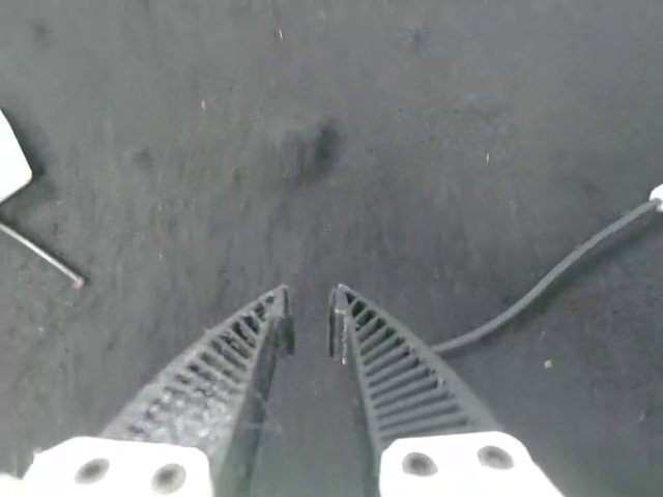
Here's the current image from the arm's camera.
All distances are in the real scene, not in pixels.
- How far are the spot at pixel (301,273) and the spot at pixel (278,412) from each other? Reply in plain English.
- A string stretched from the spot at pixel (301,273) to the spot at pixel (278,412) would measure 5.3 cm.
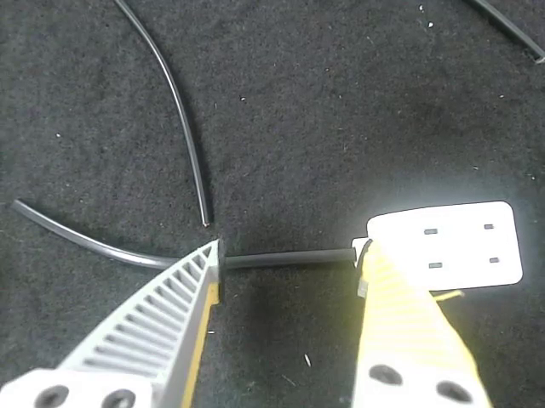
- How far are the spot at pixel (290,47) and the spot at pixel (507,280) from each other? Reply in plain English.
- A string stretched from the spot at pixel (290,47) to the spot at pixel (507,280) would measure 12.1 cm.
